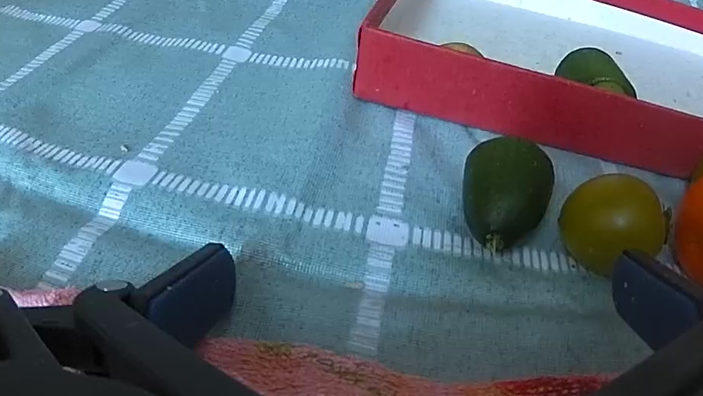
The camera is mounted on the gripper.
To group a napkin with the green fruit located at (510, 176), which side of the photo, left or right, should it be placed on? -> right
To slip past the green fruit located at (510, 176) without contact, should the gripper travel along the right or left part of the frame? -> left
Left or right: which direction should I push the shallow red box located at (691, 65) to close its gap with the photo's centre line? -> left
